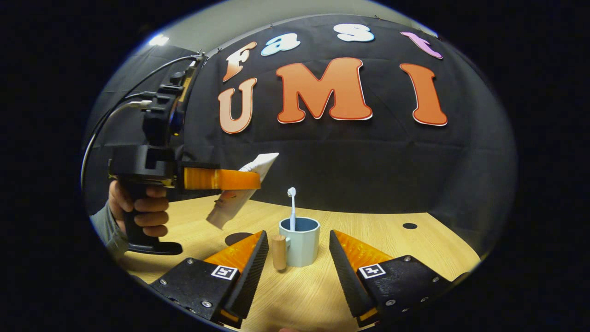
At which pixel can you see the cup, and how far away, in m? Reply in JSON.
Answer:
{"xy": [300, 240], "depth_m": 0.216}

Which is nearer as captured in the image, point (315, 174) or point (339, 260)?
point (339, 260)

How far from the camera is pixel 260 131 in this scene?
58.6 cm

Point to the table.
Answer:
(433, 246)

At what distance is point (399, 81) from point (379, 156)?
333 millimetres

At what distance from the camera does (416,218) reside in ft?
1.166

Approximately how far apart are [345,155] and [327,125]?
13.0cm

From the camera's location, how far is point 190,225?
334mm

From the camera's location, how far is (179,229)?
28.8 centimetres

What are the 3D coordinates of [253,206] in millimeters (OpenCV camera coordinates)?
(-185, 173, 599)

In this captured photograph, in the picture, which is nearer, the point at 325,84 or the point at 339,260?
the point at 339,260

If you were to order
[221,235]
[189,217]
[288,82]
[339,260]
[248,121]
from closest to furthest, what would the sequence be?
[339,260], [221,235], [189,217], [288,82], [248,121]

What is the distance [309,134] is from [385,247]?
461 mm

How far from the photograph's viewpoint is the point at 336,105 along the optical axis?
441 millimetres

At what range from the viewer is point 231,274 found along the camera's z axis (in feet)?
0.199

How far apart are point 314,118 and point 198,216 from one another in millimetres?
570

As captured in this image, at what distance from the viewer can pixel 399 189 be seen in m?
0.426

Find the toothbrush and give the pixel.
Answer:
[292,221]

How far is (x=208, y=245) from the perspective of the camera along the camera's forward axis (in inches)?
10.00

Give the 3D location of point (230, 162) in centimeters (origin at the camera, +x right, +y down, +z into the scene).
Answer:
(-33.5, -4.8, 69.5)
